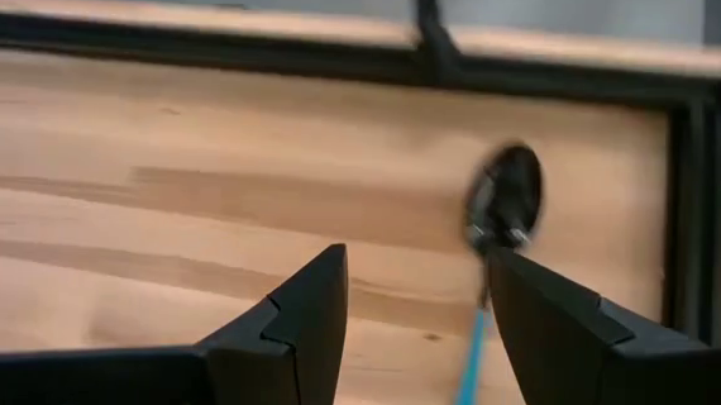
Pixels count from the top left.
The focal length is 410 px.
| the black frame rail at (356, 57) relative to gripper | 1.2 inches left / 1.7 inches up / 6.6 inches forward. |
